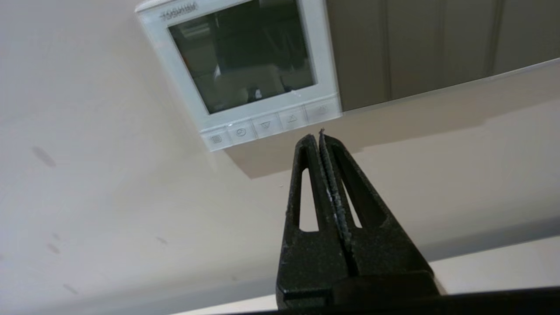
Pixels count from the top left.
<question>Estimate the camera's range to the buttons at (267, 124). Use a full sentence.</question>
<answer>The buttons at (267, 124) appears at a camera distance of 6.6 in.</answer>
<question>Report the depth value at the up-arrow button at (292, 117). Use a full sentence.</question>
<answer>The up-arrow button at (292, 117) appears at a camera distance of 6.5 in.</answer>
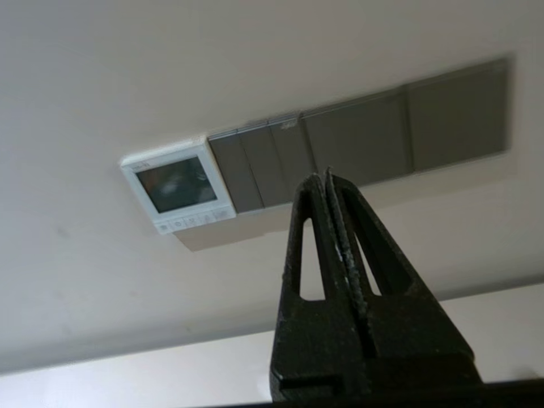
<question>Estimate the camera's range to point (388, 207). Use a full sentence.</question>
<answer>Point (388, 207) appears at a camera distance of 14.5 in.</answer>
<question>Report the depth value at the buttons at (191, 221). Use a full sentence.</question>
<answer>The buttons at (191, 221) appears at a camera distance of 14.1 in.</answer>
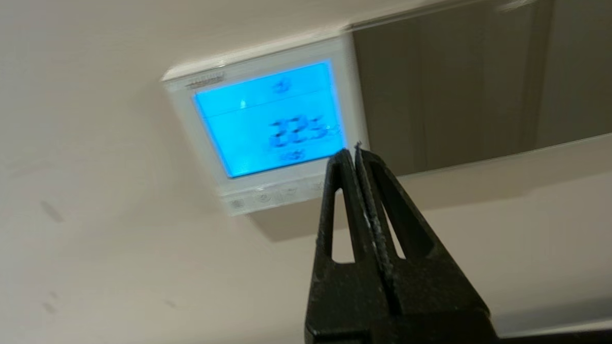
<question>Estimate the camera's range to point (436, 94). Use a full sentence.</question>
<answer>Point (436, 94) appears at a camera distance of 6.4 in.</answer>
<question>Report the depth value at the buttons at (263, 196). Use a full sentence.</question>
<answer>The buttons at (263, 196) appears at a camera distance of 7.4 in.</answer>
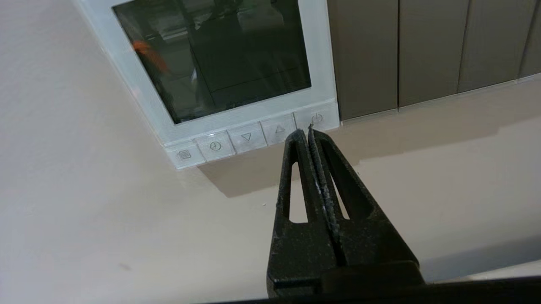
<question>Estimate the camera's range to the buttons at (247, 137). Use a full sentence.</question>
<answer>The buttons at (247, 137) appears at a camera distance of 5.1 in.</answer>
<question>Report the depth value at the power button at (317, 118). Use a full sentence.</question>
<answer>The power button at (317, 118) appears at a camera distance of 5.0 in.</answer>
